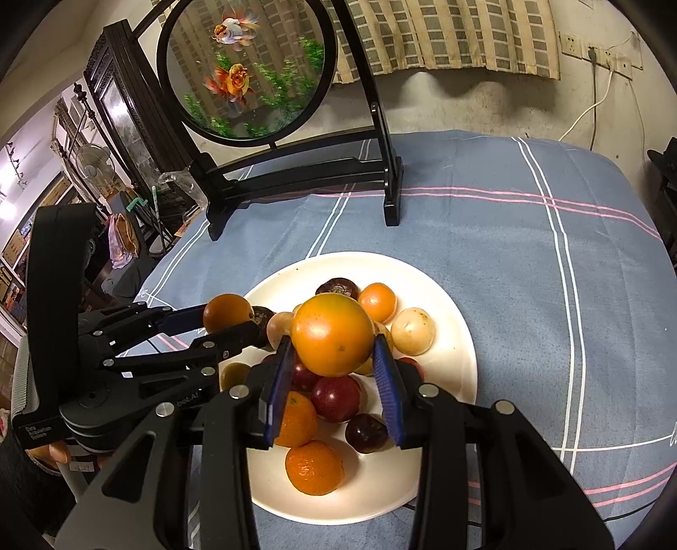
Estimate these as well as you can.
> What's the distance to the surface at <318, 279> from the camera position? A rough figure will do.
about 28 centimeters
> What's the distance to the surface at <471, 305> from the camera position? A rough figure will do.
about 22 centimeters
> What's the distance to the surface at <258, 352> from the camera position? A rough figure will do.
about 26 centimeters
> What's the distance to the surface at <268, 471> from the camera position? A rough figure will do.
about 17 centimeters
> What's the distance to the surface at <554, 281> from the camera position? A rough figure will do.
about 19 centimeters
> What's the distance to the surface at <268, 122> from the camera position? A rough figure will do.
about 33 centimeters
